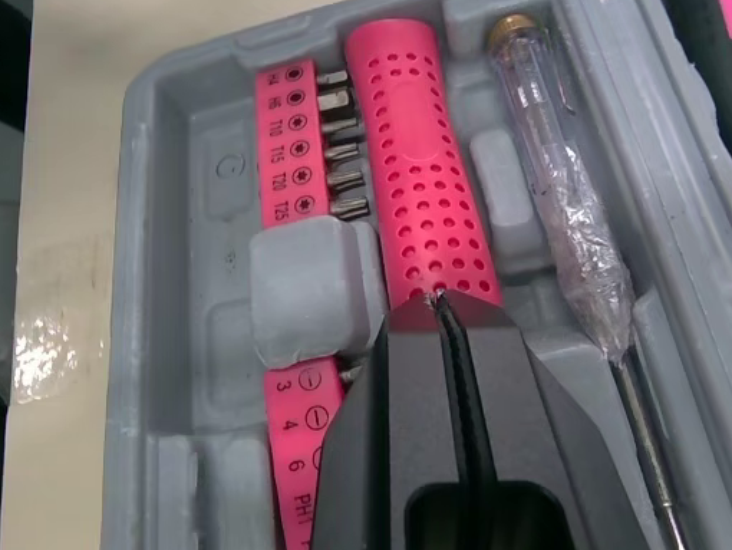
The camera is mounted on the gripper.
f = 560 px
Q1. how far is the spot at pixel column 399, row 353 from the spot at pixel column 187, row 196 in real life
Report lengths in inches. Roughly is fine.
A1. Roughly 4in.

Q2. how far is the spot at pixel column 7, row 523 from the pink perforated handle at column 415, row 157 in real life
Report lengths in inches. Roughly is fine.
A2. Roughly 5in.

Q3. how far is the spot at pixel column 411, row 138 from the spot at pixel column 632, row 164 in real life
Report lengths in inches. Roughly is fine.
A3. Roughly 2in.

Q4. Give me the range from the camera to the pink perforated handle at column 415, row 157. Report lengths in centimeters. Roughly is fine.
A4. The depth is 12cm.

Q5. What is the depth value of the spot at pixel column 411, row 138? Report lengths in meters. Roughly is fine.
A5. It's about 0.13m away.

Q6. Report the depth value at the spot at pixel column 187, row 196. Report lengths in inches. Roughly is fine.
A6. It's about 6in away.

